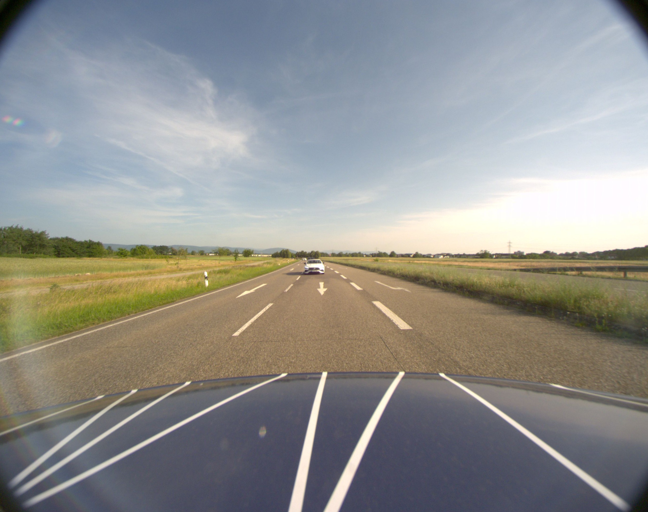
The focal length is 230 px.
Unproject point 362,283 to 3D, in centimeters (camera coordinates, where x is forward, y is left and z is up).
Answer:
(1397, -231, -150)

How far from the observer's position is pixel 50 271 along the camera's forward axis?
26.7 metres

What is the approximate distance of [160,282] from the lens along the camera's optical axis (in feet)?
48.6

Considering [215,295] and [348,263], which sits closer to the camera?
[215,295]

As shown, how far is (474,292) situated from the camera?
8.44m

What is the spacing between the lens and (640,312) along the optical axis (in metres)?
4.41

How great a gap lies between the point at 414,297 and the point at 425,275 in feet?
15.4

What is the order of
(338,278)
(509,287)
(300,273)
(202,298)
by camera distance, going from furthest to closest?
(300,273) → (338,278) → (202,298) → (509,287)

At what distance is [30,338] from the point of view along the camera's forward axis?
187 inches

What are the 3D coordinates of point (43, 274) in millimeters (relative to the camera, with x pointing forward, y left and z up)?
(26099, 32368, -1804)

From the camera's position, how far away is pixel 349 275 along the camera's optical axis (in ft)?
65.5

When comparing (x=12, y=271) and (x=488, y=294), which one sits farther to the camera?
(x=12, y=271)

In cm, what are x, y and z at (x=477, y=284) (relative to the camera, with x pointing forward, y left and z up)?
(891, -596, -100)

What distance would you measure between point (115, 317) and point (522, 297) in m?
12.0

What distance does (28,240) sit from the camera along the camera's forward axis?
7906 centimetres

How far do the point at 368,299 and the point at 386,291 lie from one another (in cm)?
213

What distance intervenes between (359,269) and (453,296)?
17.6m

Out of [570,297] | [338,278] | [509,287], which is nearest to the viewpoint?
[570,297]

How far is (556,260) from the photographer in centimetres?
7171

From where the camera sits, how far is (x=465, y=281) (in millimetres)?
9357

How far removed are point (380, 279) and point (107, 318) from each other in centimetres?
1353

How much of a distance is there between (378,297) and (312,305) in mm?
2779

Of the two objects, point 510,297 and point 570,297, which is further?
point 510,297
